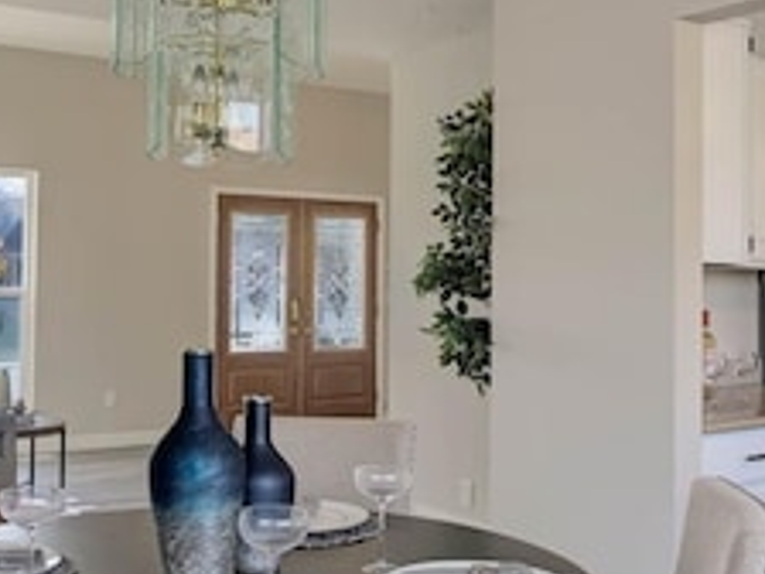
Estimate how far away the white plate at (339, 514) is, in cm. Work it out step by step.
Endpoints: (308, 517), (372, 517)
Physical span ~ 13.5 cm
Apparent span = 372 - 308 = 64 px
Focal length ~ 1080 px
Depth = focal length * physical span / apparent span = 1080 * 13.5 / 64 = 227.8 cm
